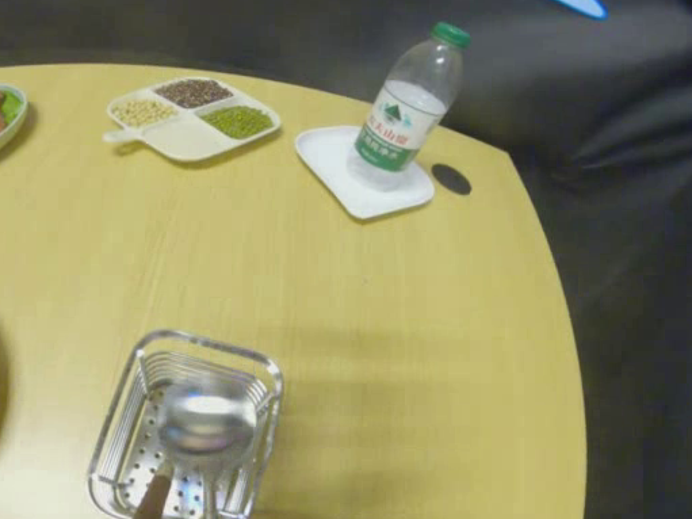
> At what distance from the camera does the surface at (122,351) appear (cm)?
I'd say 28.3 cm.
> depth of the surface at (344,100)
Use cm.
The camera is 62.1 cm from the surface at (344,100).
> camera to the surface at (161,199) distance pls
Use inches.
It's 15.2 in away.
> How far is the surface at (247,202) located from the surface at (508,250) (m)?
Roughly 0.296 m in a straight line.
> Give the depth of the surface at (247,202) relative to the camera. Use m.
Maybe 0.413 m.
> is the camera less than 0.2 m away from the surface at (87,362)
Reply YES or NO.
NO
